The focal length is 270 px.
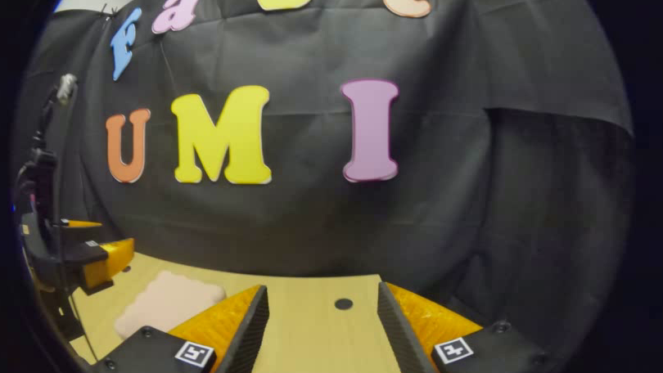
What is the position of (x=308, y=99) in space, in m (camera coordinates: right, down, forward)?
(-0.062, -0.280, 0.723)

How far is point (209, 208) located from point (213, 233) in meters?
0.105

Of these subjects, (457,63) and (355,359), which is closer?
(355,359)

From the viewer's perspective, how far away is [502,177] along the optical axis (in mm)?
794

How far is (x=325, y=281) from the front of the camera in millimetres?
837

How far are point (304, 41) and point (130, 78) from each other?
2.215ft

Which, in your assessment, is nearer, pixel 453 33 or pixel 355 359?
pixel 355 359

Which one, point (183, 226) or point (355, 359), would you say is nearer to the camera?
point (355, 359)

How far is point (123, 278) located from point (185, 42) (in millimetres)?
957

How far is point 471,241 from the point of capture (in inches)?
34.10

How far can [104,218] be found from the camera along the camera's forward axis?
87.2 cm

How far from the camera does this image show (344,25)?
66.9 centimetres

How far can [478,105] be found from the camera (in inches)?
29.91

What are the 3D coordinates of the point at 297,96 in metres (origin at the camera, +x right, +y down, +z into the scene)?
(-0.093, -0.289, 0.721)

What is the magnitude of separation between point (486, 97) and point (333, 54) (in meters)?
0.527

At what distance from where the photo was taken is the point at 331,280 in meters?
0.844

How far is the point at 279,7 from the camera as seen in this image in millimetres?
651

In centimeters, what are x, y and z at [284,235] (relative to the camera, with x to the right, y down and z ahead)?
(-14.8, 17.4, 83.4)

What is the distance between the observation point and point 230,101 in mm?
722

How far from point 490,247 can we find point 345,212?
1.877ft

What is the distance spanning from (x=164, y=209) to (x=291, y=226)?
0.486 metres
